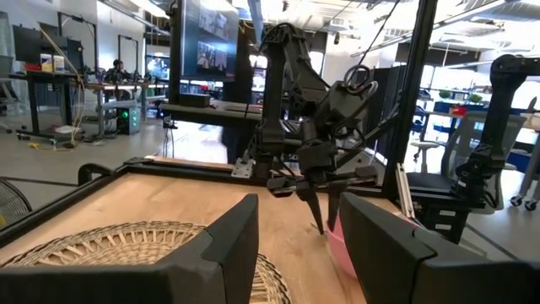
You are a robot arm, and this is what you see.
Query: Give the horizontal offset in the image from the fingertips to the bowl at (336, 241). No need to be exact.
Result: My estimate is 3 inches right.
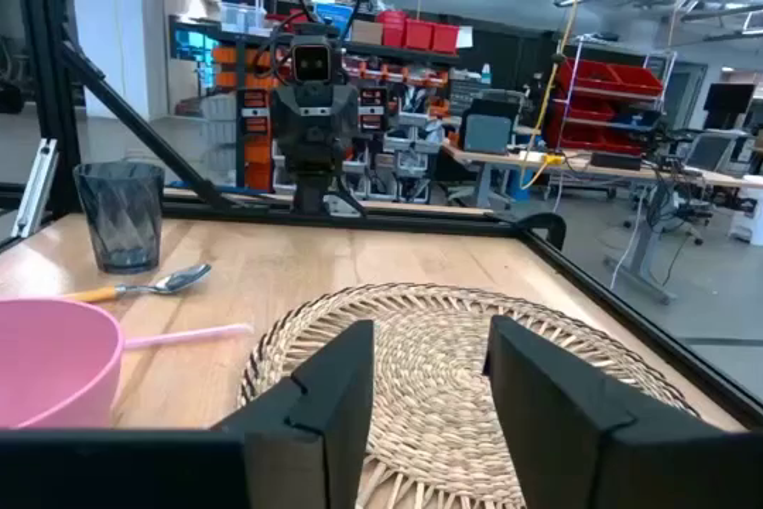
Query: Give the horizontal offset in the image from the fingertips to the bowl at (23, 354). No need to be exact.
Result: My estimate is 10 inches left.
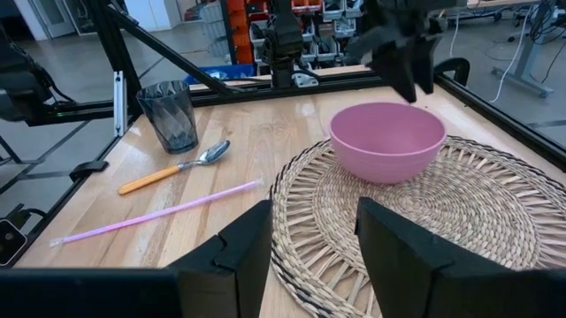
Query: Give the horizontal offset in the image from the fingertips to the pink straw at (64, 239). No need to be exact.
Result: My estimate is 12 inches left.
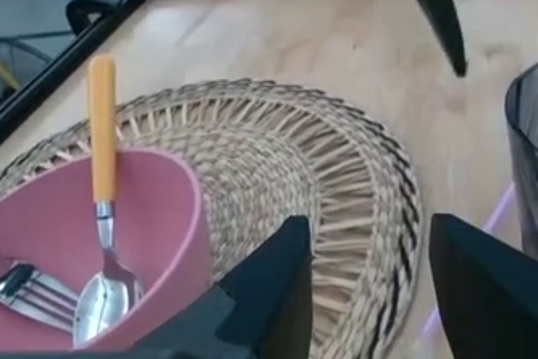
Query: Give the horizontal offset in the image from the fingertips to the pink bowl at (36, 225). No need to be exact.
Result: My estimate is 7 inches left.
